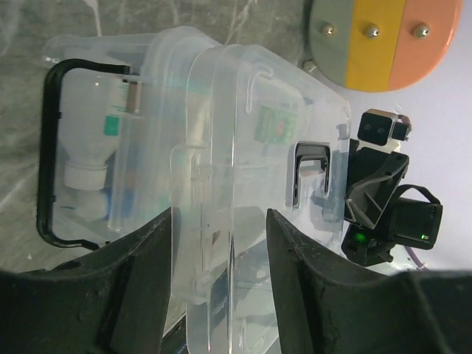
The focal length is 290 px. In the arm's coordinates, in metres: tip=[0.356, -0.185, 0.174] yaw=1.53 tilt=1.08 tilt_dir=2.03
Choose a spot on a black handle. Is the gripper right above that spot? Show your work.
Black handle: pixel (53, 81)
Spot straight below the gripper: (229, 212)
Offset right in the image ≈ -0.028 m
Offset up in the image ≈ 0.065 m
Image right, in the arm's axes = (cos(yaw), sin(yaw)) = (cos(1.53), sin(1.53)) = (0.041, 0.999)
Image up, in the arm's axes = (-sin(yaw), cos(yaw)) = (-0.999, 0.041)
Move = offset right * image right + offset up * image up = -0.028 * (0.041, 0.999) + 0.065 * (-0.999, 0.041) = (-0.066, -0.025) m
Target = tip + move = (0.356, -0.185) + (-0.066, -0.025) = (0.290, -0.210) m
Length of the move = sqrt((-0.066)^2 + (-0.025)^2) = 0.071 m
Lined up (within 0.02 m)? 0.071 >= 0.02, so no
